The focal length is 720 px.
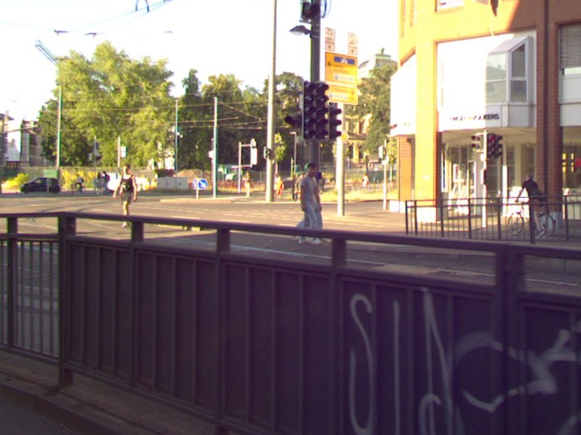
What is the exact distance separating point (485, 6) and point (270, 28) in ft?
66.9

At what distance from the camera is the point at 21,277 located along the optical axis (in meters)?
11.4

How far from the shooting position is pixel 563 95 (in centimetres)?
2255

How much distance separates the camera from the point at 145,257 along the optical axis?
14768mm

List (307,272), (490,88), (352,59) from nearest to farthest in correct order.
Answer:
(307,272)
(490,88)
(352,59)

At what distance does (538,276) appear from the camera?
35.9 feet

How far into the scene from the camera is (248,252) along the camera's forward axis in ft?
49.8

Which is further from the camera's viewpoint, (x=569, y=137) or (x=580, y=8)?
(x=569, y=137)

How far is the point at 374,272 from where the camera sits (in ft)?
38.8

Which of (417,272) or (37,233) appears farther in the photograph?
(37,233)

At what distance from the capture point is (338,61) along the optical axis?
28.5m

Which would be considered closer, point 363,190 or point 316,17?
point 316,17

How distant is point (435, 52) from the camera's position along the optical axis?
85.1 ft

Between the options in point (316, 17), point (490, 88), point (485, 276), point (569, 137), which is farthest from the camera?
point (569, 137)

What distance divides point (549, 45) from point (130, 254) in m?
15.1

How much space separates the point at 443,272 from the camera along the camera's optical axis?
38.3ft

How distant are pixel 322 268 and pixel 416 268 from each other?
1633 millimetres

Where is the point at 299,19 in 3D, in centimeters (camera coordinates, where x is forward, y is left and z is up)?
(1670, -22, 455)

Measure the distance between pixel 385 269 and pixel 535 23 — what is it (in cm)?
1436

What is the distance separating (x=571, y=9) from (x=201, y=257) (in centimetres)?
1485

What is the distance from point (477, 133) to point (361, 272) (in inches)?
545

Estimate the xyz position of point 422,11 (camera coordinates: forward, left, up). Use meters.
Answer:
(26.20, -4.97, 7.53)

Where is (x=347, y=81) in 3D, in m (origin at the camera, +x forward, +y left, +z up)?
(29.24, -2.37, 5.47)
